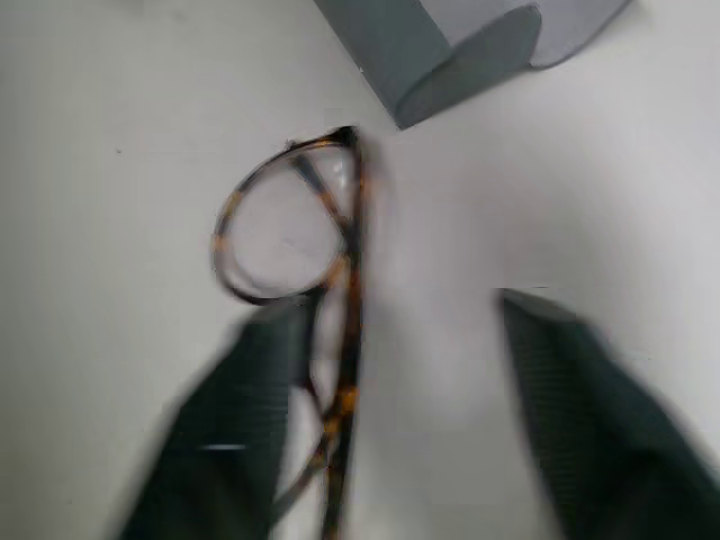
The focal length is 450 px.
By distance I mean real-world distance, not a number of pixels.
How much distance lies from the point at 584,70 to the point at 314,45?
0.101m

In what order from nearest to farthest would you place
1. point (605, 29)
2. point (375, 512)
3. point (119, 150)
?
point (375, 512)
point (119, 150)
point (605, 29)

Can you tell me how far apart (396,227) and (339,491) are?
7.8cm

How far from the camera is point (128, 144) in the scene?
0.461 ft

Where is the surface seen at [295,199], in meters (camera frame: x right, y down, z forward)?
(-0.019, -0.022, 0.140)

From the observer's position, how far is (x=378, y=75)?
145 millimetres

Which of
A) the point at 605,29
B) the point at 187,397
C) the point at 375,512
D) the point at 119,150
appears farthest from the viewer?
the point at 605,29

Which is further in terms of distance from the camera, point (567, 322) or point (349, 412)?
point (349, 412)

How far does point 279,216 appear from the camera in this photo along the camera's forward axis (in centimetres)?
13.8

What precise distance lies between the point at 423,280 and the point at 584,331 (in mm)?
62

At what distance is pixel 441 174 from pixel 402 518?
0.338ft

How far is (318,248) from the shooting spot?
0.447ft

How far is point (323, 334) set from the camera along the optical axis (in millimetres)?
128

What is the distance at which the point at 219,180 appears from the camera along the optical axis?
0.459 ft

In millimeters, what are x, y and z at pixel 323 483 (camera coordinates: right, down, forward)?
(-8, 57, 116)

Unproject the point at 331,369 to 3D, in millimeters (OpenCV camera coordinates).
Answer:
(-6, 28, 125)

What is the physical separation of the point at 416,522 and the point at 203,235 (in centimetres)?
10.0

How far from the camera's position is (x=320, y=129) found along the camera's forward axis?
0.148m

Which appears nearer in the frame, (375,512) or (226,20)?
(375,512)

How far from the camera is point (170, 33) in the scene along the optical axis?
0.154 metres

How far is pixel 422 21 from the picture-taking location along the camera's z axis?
0.426 ft

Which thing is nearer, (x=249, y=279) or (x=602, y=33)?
(x=249, y=279)
